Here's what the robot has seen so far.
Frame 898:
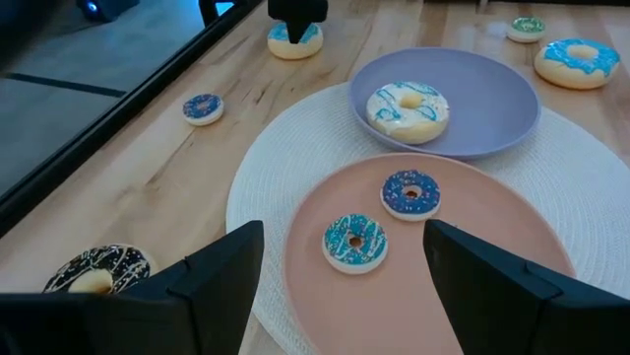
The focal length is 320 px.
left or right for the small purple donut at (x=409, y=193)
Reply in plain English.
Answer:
Relative to my fingers, the small purple donut at (x=409, y=193) is on my right.
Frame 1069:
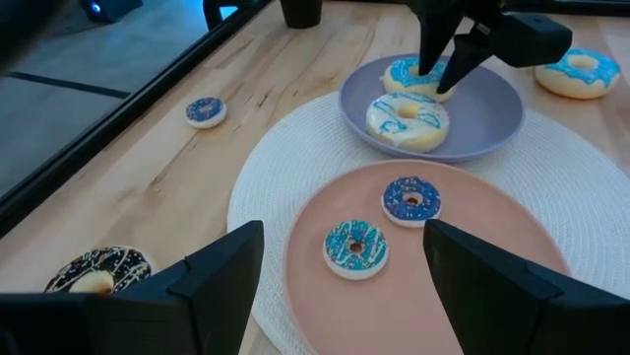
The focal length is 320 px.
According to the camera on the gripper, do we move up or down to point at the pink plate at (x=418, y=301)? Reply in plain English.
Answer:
To be aimed dead at the pink plate at (x=418, y=301), I should move in my camera view down.
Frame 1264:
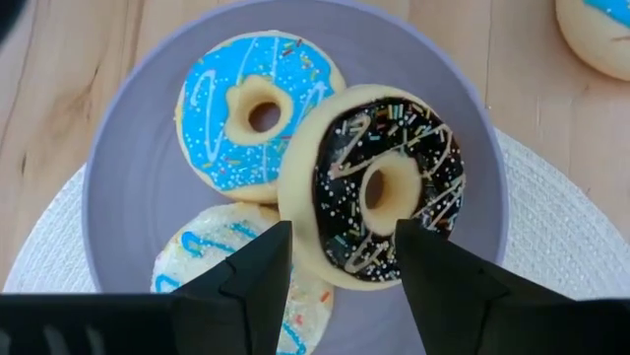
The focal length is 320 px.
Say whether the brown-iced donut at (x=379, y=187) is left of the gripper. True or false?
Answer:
false
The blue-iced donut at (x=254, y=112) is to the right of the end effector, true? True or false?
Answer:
false
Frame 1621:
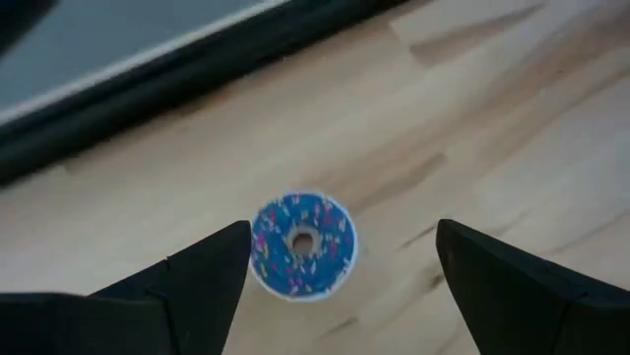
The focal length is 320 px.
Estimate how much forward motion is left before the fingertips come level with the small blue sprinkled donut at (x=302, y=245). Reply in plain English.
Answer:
Only counting the approach direction, the small blue sprinkled donut at (x=302, y=245) is forward of the fingertip plane by 1.7 centimeters.
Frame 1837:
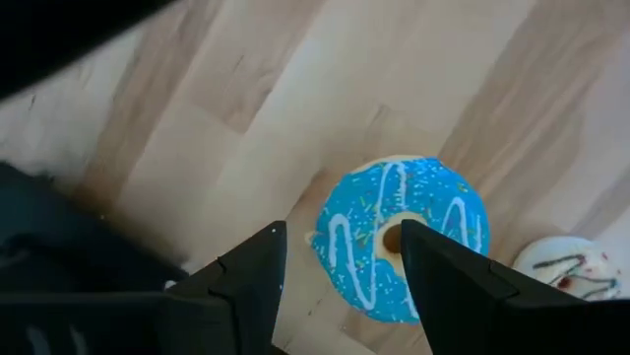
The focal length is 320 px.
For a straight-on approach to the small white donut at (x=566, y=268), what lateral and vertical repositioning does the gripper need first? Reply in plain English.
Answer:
Aiming the tool tip at the small white donut at (x=566, y=268) without moving forward requires 11.5 centimeters to the right and 4.0 centimeters down.
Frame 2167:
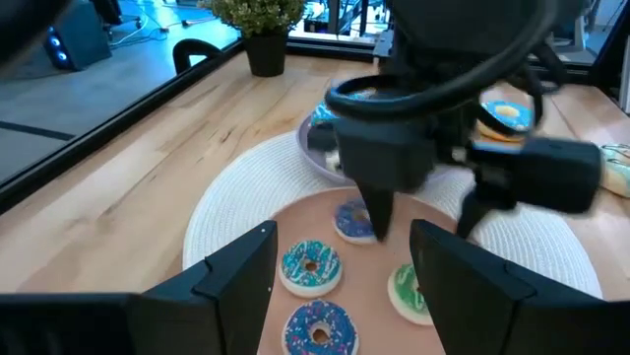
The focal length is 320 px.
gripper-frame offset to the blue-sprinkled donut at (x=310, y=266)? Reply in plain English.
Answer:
The TCP reaches the blue-sprinkled donut at (x=310, y=266) after a tool-frame translation of 1.6 centimeters to the left, 9.1 centimeters down and 11.2 centimeters forward.
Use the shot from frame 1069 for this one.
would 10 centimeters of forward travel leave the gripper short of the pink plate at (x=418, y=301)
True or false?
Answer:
false
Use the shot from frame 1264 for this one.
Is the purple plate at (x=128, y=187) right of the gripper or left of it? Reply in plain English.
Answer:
Relative to the gripper, the purple plate at (x=128, y=187) is on the left.
